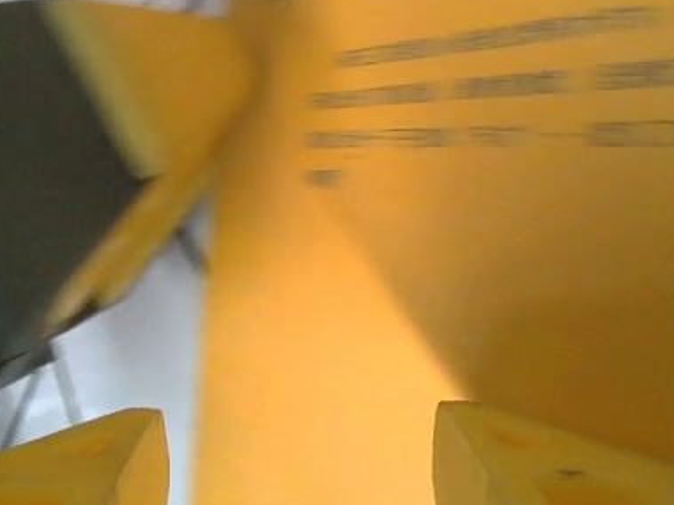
In the image from the wrist camera, what shift lines the gripper up on the cover @ (568, 194)?
3.5 cm to the right; 3.0 cm up.
